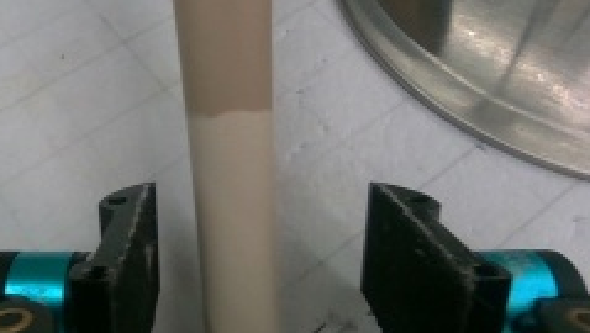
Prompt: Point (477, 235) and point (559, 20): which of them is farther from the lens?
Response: point (559, 20)

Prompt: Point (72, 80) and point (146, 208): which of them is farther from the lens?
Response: point (72, 80)

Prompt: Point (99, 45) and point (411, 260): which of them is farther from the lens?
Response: point (99, 45)

